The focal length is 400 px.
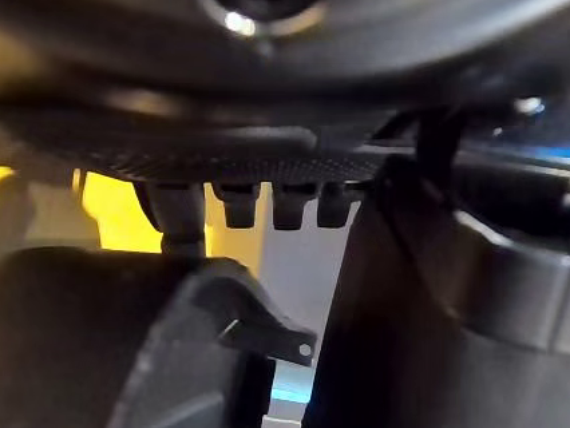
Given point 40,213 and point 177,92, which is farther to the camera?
point 40,213

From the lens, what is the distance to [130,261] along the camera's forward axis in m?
0.08

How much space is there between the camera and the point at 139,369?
0.200ft

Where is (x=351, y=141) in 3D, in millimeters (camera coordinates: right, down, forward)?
(10, -11, 63)

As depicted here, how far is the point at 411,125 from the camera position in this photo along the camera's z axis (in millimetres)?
60

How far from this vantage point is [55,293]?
0.07m

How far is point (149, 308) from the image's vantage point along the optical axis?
2.75 inches

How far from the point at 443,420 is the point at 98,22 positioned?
64mm

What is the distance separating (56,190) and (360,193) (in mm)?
98

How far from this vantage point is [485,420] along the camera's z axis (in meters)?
0.05

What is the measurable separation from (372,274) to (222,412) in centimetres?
5.5

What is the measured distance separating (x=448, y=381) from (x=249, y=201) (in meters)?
0.09

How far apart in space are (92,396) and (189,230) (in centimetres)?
7.2

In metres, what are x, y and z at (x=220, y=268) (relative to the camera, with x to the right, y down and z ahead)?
(-0.014, 0.012, 0.088)

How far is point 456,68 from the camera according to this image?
4.9cm

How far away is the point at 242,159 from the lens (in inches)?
2.62

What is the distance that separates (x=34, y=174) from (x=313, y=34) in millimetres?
111

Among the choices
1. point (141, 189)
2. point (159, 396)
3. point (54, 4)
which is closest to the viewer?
point (54, 4)

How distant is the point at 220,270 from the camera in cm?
8.8

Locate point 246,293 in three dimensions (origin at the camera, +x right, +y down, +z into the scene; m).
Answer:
(-0.010, 0.020, 0.099)

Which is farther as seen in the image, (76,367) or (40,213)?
(40,213)

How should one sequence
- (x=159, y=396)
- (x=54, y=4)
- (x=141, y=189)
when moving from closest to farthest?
1. (x=54, y=4)
2. (x=159, y=396)
3. (x=141, y=189)

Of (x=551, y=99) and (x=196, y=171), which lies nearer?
(x=551, y=99)
